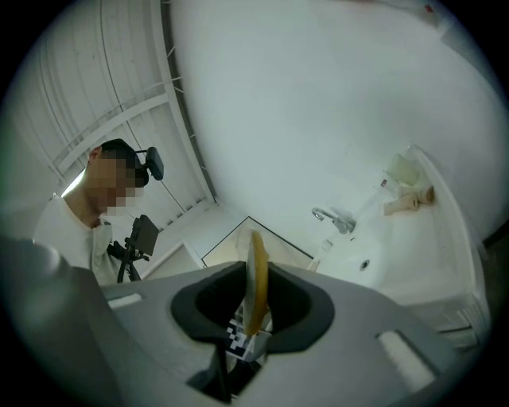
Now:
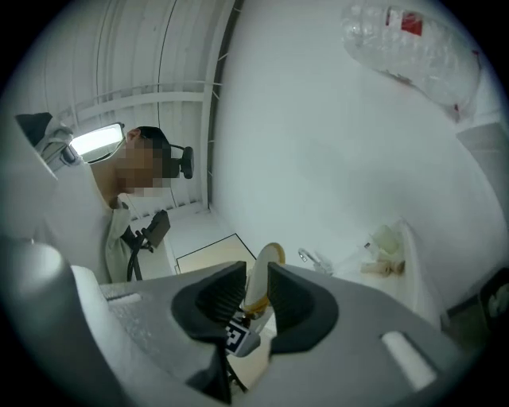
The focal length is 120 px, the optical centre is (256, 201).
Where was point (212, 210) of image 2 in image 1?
[220, 202]
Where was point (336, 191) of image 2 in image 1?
[332, 133]
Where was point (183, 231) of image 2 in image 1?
[199, 232]
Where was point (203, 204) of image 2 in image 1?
[209, 200]
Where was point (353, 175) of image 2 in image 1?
[344, 109]
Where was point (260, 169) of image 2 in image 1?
[247, 142]
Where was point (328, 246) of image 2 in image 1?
[343, 197]
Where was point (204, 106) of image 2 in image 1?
[172, 104]
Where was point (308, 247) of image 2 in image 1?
[322, 205]
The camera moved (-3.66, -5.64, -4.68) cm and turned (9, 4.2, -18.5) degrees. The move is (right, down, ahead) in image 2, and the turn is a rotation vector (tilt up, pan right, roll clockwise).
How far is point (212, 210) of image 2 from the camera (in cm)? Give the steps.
Match in image 1: (220, 202)
Lens distortion: small
Corrected for the turn = (220, 202) rotated by (-9, -4.2, 18.5) degrees = (209, 208)
Shift in x = 209 - 212 = -3 px, too small to triangulate
Depth ≈ 227.8 cm
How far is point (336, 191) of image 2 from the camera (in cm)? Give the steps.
Match in image 1: (332, 133)
Lens distortion: too large to triangulate
Depth ≈ 53.0 cm
